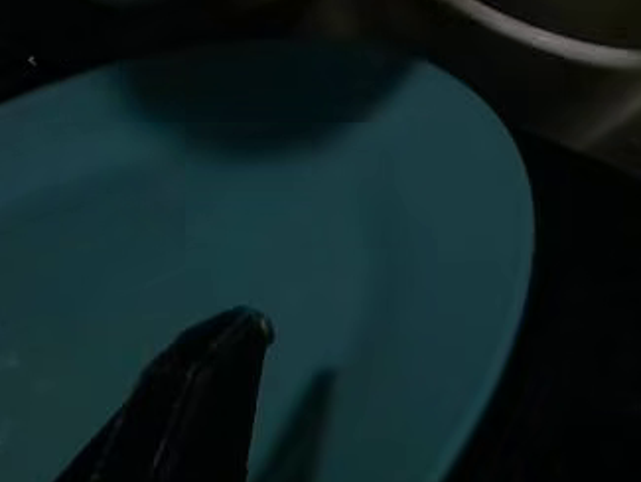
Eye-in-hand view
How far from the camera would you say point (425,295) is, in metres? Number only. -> 0.142
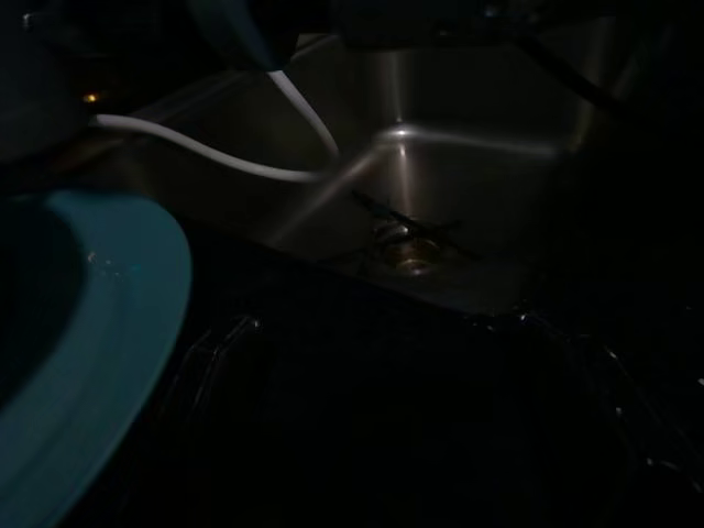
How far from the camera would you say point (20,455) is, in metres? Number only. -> 0.121
